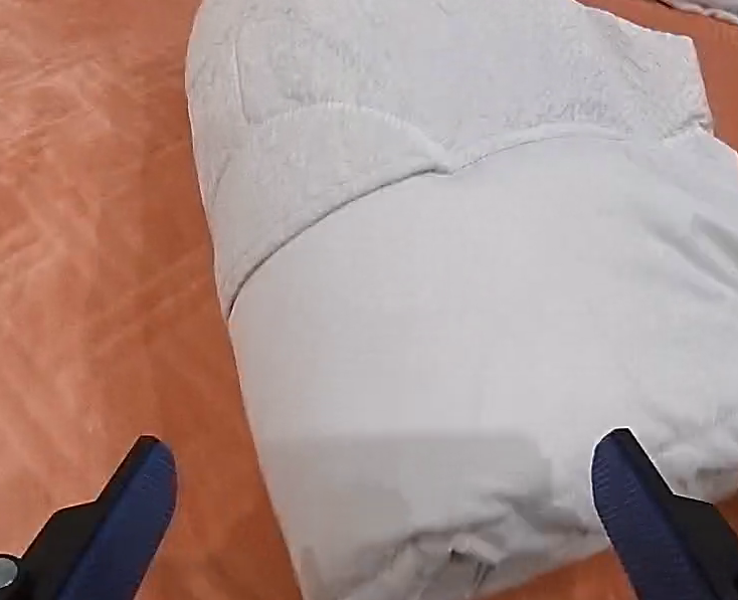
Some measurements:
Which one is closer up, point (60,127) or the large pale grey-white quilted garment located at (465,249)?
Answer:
The large pale grey-white quilted garment located at (465,249)
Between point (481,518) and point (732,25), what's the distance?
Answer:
Roughly 122.8 cm
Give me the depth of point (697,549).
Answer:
Roughly 7.6 cm
